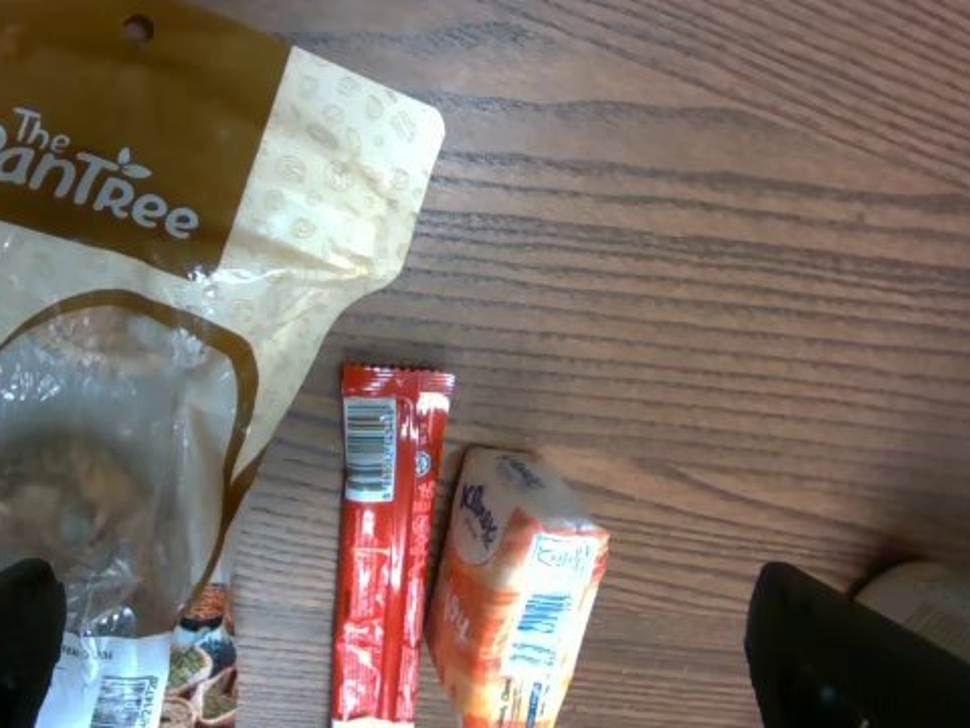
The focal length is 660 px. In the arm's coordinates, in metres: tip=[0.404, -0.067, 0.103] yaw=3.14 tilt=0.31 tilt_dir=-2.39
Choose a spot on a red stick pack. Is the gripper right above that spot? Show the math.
Red stick pack: pixel (393, 397)
Where the gripper would land: (311, 391)
Error right in the image ≈ 0.024 m
Error up in the image ≈ -0.001 m
Image right, in the arm's axes = (cos(yaw), sin(yaw)) = (cos(3.14), sin(3.14)) = (-1.000, 0.002)
Image up, in the arm's axes = (-sin(yaw), cos(yaw)) = (-0.002, -1.000)
Move = error right × image right + error up × image up = 0.024 × (-1.000, 0.002) + (-0.001) × (-0.002, -1.000) = (-0.024, 0.001) m
Target = tip + move = (0.404, -0.067) + (-0.024, 0.001) = (0.380, -0.066) m
Length of the move = √((-0.024)² + 0.001²) = 0.024 m
Lined up (within 0.02 m)? 0.024 ≥ 0.02, so no
